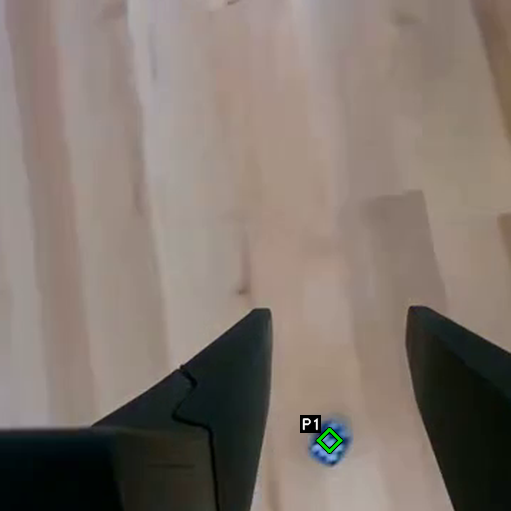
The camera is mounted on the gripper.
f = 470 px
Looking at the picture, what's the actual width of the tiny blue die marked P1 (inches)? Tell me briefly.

Something like 0.6 inches.

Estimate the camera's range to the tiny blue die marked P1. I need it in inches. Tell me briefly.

7.9 inches, roughly.

